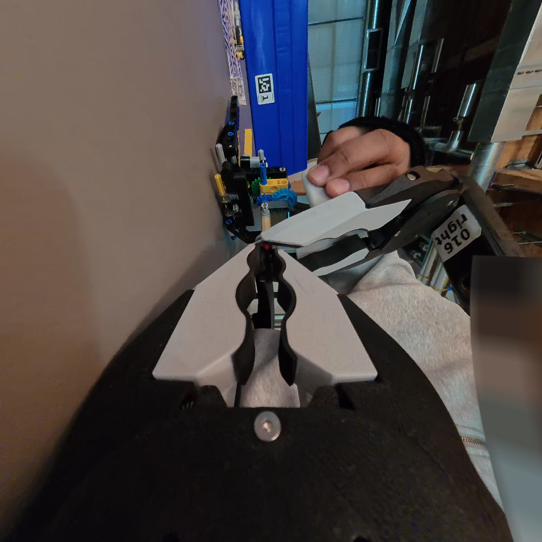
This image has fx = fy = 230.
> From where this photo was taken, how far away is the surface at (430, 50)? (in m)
3.375 meters
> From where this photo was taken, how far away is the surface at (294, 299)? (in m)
0.092 meters
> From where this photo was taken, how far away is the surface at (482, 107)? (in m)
2.098 meters
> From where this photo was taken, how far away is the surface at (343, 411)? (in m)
0.053 meters
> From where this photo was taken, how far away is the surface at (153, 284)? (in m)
0.093 meters
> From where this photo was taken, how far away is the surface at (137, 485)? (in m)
0.042 meters
